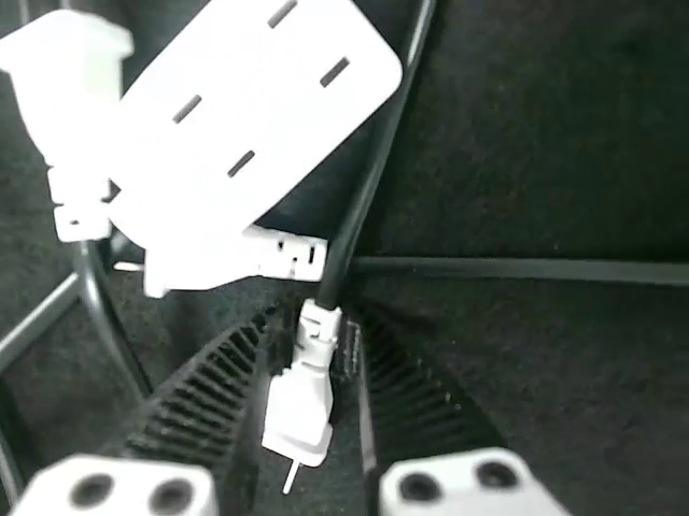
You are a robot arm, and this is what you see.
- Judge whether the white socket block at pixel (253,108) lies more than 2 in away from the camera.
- yes
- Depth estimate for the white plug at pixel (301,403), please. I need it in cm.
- 12.7 cm
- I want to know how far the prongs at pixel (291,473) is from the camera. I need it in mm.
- 140 mm
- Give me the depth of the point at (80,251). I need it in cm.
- 11.4 cm
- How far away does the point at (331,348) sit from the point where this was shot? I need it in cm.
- 12.1 cm
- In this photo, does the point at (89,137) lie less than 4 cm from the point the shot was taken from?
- no
